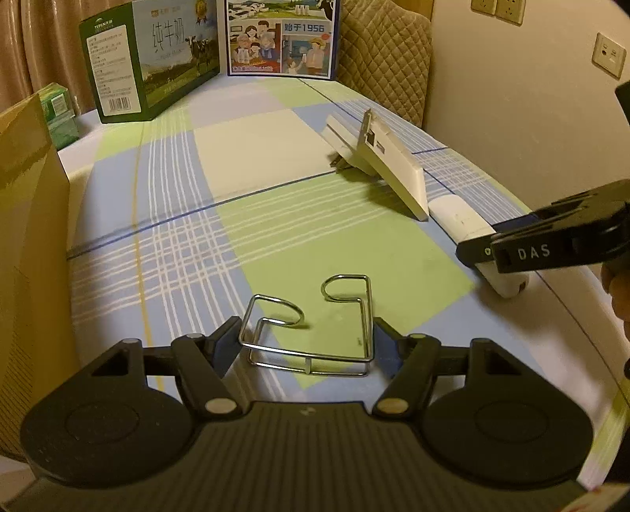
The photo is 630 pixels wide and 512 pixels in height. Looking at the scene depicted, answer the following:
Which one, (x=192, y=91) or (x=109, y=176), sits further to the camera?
(x=192, y=91)

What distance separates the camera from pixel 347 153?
0.26 meters

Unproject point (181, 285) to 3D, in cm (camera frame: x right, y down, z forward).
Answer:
(-8.8, 2.5, 19.1)

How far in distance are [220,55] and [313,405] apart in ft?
2.24

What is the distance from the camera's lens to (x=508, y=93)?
57.4 centimetres

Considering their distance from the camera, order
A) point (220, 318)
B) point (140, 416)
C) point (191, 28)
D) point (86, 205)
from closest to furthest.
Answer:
1. point (140, 416)
2. point (220, 318)
3. point (86, 205)
4. point (191, 28)

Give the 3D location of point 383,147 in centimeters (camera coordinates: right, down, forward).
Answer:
(7.0, -9.5, 25.5)

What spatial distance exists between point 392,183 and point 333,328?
4.91 inches

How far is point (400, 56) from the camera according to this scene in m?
0.64

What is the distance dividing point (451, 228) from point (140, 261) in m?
0.25

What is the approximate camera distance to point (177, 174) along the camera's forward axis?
28.2cm

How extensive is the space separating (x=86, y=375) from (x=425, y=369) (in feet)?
0.32

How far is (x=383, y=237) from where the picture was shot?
0.755 ft

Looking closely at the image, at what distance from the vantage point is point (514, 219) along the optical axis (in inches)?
7.74

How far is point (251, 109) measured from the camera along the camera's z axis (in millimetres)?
397

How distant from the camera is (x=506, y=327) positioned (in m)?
0.17

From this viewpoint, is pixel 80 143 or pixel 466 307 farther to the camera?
pixel 80 143

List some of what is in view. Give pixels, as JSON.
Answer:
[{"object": "cardboard box", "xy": [28, 236]}, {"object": "bent chrome wire holder", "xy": [310, 315]}]
